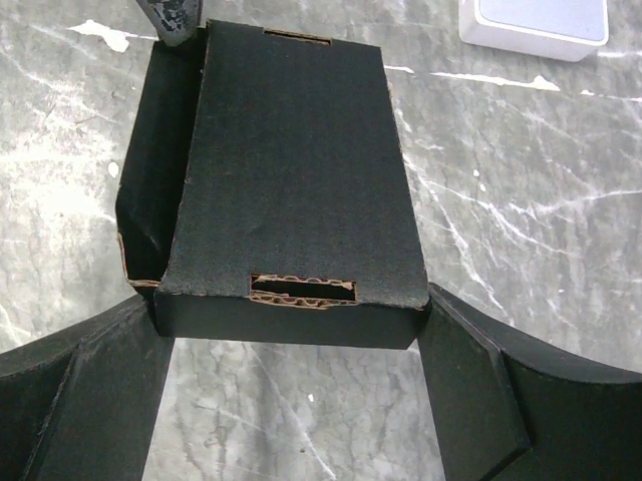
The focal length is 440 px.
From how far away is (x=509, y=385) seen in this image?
0.262 ft

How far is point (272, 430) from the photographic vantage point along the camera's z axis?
243mm

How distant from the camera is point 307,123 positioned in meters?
0.158

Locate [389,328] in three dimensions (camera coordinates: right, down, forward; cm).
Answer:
(2.1, 2.7, 13.2)

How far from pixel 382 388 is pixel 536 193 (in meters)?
0.170

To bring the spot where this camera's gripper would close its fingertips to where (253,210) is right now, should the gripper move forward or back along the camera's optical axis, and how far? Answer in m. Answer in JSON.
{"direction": "back", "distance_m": 0.019}

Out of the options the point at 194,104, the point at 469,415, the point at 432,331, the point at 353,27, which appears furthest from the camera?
the point at 353,27

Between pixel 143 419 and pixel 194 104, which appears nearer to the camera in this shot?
pixel 143 419

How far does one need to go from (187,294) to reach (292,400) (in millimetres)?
156

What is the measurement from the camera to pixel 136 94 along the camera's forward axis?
10.01 inches

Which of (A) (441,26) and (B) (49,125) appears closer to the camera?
(B) (49,125)

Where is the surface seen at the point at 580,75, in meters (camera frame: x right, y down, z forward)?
(0.194, -0.123, 0.325)

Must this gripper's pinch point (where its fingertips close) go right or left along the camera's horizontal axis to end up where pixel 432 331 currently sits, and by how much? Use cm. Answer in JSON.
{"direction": "right", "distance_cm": 4.0}

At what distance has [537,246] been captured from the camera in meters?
0.296

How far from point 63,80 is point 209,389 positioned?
0.195 metres

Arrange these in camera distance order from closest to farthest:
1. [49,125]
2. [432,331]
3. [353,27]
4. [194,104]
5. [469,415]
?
[469,415]
[432,331]
[194,104]
[49,125]
[353,27]

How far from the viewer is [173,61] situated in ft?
0.572

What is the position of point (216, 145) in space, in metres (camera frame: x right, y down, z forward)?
(-0.034, -0.031, 0.142)

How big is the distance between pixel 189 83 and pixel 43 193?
126 millimetres

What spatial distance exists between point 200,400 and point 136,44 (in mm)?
211

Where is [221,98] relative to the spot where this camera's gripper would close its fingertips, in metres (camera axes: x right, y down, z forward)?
(-0.029, -0.069, 0.007)

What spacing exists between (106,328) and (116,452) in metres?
0.029

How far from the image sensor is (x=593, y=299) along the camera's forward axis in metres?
0.299

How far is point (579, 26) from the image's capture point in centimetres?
30.2

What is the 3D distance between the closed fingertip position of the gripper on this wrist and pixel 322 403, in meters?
0.127

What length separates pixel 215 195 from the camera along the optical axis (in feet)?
0.429
